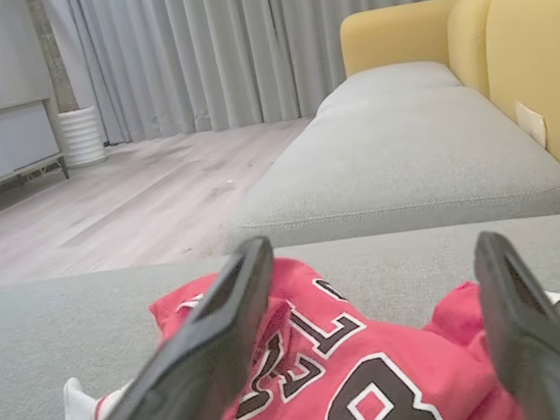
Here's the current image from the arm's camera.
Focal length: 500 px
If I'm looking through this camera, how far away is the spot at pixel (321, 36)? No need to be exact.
382 cm
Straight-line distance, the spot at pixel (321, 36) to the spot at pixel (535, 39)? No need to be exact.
303 cm
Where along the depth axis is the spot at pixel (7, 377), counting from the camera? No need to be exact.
41 cm
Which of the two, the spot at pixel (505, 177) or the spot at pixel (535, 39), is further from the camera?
The spot at pixel (535, 39)
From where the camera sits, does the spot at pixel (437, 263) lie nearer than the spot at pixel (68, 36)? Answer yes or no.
Yes
